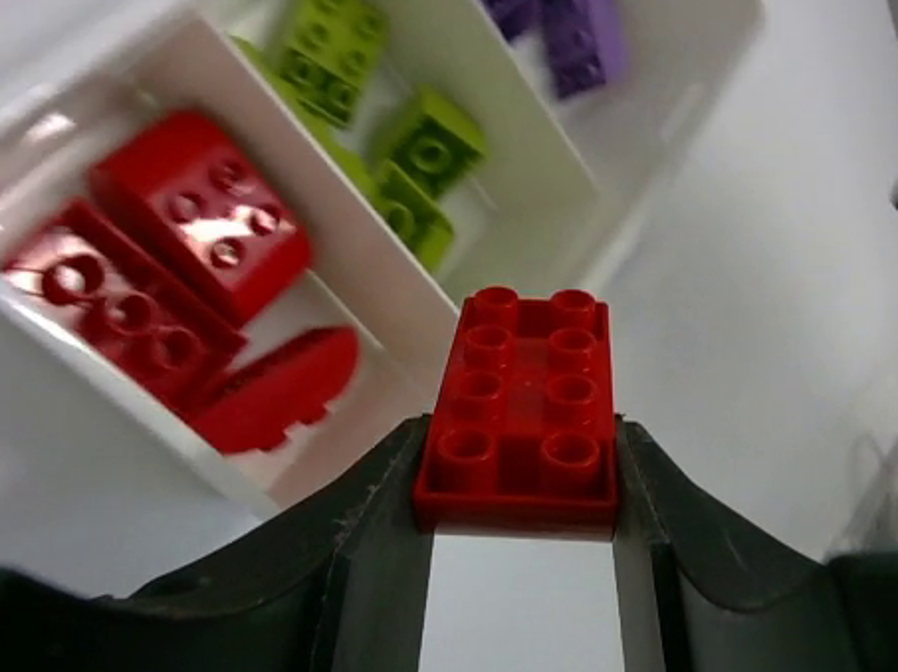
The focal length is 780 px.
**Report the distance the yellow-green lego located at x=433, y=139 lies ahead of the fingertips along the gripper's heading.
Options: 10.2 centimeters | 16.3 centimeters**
16.3 centimeters

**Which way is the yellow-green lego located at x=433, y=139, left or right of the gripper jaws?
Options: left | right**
left

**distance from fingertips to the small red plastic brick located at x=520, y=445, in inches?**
0.9 inches

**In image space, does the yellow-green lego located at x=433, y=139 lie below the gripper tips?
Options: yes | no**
no

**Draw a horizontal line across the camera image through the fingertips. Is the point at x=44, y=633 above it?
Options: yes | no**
no

